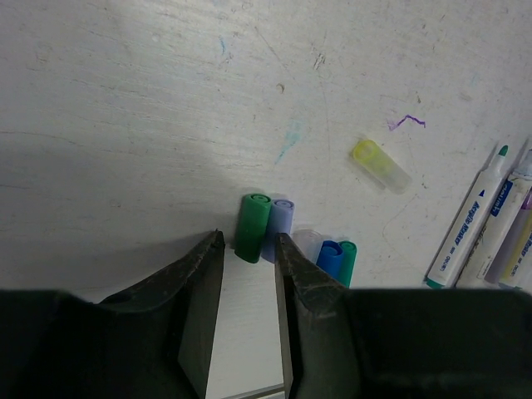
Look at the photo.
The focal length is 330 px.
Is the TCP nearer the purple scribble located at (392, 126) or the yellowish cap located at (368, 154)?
the yellowish cap
